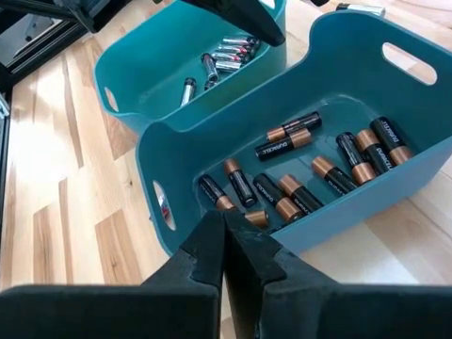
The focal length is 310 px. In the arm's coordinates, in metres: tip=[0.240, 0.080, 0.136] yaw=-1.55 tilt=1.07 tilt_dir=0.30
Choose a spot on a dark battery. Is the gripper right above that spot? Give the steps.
Dark battery: at (338, 179)
Spot straight below the gripper: (298, 309)
Gap right in the image ≈ 0.050 m
Gap up in the image ≈ 0.084 m
Image right, in the arm's axes = (cos(yaw), sin(yaw)) = (cos(-1.55), sin(-1.55)) = (0.021, -1.000)
Image up, in the arm's axes = (-sin(yaw), cos(yaw)) = (1.000, 0.021)
Move = gap right * image right + gap up * image up = 0.050 * (0.021, -1.000) + 0.084 * (1.000, 0.021) = (0.085, -0.048) m
Goal = tip + move = (0.240, 0.080) + (0.085, -0.048) = (0.325, 0.032) m
Length of the move = sqrt(0.085^2 + (-0.048)^2) = 0.098 m
Lined up (within 0.02 m)? 0.098 >= 0.02, so no
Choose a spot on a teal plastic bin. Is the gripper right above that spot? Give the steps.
Teal plastic bin: at (344, 83)
Spot straight below the gripper: (298, 309)
Gap right in the image ≈ 0.081 m
Gap up in the image ≈ 0.174 m
Image right, in the arm's axes = (cos(yaw), sin(yaw)) = (cos(-1.55), sin(-1.55)) = (0.021, -1.000)
Image up, in the arm's axes = (-sin(yaw), cos(yaw)) = (1.000, 0.021)
Move = gap right * image right + gap up * image up = 0.081 * (0.021, -1.000) + 0.174 * (1.000, 0.021) = (0.176, -0.077) m
Goal = tip + move = (0.240, 0.080) + (0.176, -0.077) = (0.416, 0.003) m
Length of the move = sqrt(0.176^2 + (-0.077)^2) = 0.192 m
Lined up (within 0.02 m)? 0.192 >= 0.02, so no
